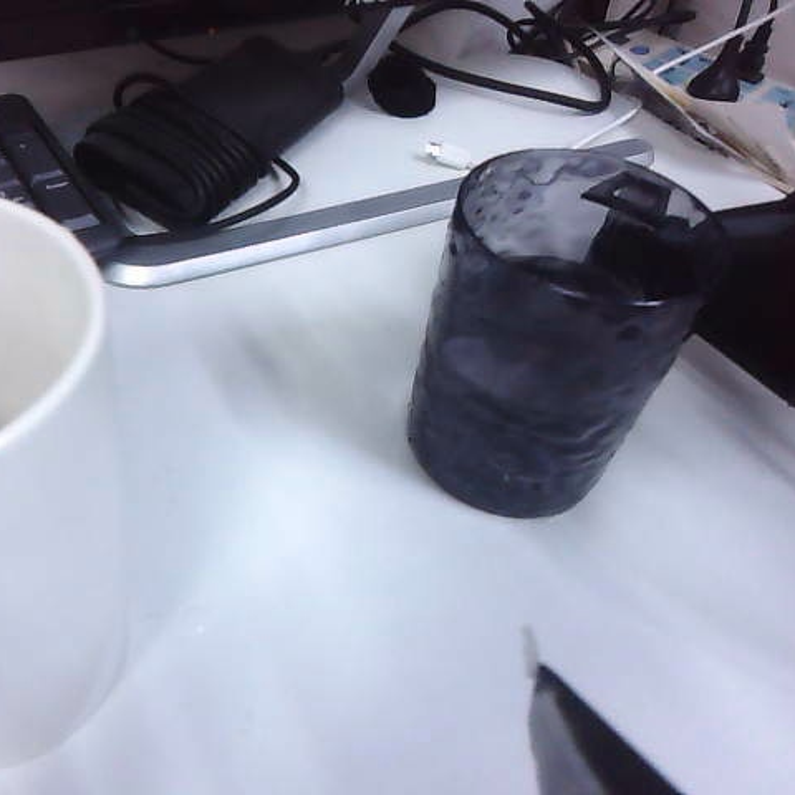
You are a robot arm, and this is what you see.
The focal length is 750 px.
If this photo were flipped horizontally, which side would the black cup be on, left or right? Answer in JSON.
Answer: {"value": "left"}
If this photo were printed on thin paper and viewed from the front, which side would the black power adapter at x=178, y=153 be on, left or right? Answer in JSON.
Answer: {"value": "left"}
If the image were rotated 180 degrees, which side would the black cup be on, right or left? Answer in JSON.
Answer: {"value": "left"}
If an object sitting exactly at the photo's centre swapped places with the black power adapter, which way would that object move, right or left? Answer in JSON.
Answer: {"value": "left"}
